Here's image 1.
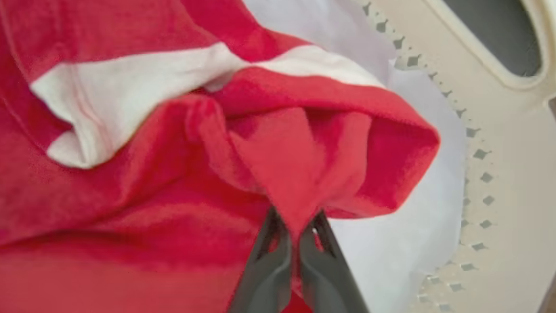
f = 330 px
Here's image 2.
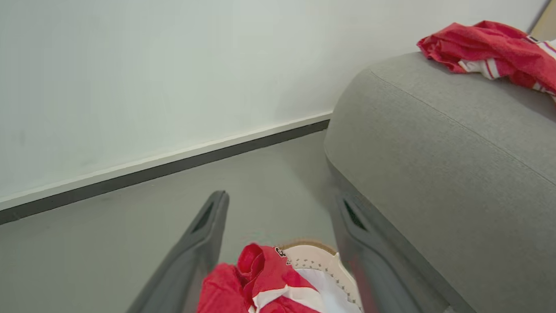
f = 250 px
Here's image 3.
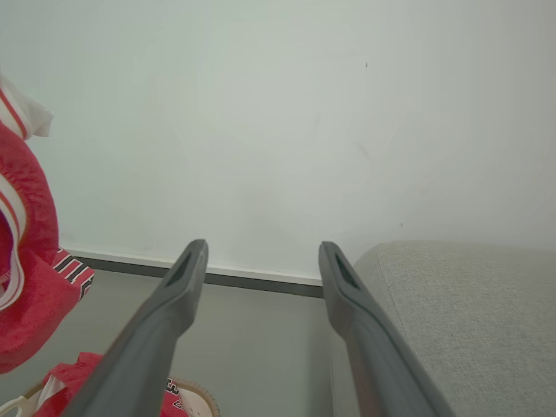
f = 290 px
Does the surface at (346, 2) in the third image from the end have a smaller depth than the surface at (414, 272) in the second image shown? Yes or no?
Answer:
Yes
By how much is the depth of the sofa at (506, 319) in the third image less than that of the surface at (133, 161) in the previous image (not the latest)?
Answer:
13 inches
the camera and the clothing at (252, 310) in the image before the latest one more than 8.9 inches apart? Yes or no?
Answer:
Yes
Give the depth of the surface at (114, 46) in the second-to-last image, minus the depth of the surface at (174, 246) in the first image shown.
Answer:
13 inches
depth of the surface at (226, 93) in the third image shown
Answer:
25 inches
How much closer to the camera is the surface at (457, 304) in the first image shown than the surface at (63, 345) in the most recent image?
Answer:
18 inches
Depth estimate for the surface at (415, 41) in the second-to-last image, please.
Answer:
35 inches
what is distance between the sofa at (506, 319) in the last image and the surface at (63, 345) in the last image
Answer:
33 inches
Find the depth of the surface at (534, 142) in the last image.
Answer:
24 inches
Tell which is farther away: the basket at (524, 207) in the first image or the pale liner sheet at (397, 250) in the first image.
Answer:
The pale liner sheet
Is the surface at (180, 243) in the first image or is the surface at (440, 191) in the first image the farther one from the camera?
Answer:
The surface at (440, 191) in the first image
